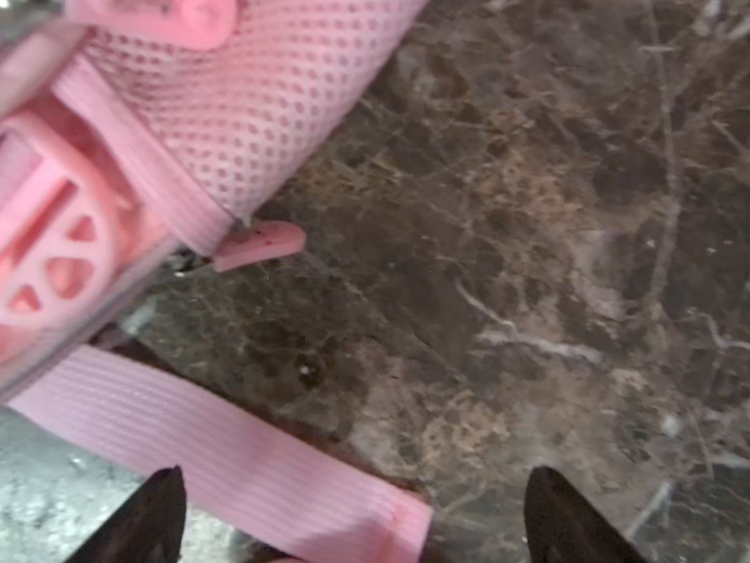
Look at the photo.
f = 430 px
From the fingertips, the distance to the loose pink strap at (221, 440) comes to 46 mm.
